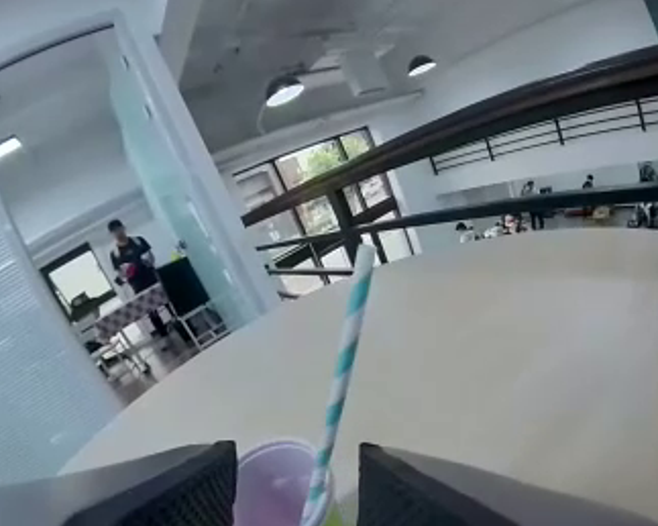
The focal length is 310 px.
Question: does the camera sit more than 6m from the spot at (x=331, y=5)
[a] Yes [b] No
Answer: b

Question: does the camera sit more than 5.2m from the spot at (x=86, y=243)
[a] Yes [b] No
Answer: b

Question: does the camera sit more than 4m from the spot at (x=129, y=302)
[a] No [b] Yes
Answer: a

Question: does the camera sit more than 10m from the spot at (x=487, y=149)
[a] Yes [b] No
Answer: b

